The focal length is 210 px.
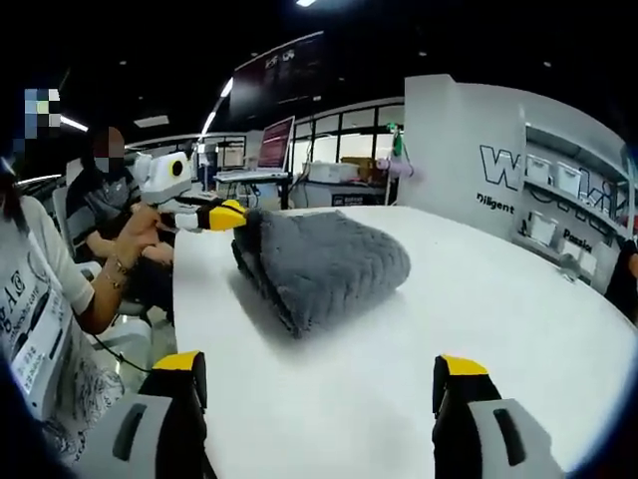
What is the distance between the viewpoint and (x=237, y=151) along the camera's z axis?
510.3 cm

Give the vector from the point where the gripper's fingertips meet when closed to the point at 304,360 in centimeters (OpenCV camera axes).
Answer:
(-2.5, 3.7, 4.3)

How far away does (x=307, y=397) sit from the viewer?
0.445ft

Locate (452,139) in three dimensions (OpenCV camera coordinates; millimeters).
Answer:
(1645, -1466, 1933)

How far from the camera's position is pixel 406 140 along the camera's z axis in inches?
91.46

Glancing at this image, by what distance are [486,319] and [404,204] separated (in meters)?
2.678

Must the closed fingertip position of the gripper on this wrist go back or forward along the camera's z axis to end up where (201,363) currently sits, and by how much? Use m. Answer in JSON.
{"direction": "back", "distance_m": 0.036}

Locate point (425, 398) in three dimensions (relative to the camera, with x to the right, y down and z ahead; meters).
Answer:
(0.087, 0.117, 0.129)

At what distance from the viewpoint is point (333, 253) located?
0.230m

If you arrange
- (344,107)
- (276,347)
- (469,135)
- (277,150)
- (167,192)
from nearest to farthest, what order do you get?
(276,347)
(167,192)
(277,150)
(469,135)
(344,107)

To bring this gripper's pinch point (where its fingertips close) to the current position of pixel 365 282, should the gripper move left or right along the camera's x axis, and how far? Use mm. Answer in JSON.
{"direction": "right", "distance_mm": 34}

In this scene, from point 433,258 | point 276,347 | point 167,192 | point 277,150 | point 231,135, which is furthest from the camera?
point 231,135

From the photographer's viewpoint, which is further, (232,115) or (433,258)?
(232,115)

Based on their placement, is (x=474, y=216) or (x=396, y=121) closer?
(x=474, y=216)

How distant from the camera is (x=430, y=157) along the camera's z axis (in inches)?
86.26

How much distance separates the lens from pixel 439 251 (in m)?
0.462

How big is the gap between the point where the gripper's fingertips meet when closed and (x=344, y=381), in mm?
54

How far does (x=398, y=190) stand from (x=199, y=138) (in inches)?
221.19

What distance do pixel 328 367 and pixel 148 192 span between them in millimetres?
295

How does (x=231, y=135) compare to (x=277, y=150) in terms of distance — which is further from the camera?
(x=231, y=135)

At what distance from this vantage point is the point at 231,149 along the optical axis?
5037mm

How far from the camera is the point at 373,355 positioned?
17.9cm

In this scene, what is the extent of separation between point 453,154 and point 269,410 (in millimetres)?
2876

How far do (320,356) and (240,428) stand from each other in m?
0.097

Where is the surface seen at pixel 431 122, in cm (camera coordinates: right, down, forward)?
(143.8, -174.2, 202.7)

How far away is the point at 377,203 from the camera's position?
2.634 metres

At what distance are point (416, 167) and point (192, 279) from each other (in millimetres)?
2785
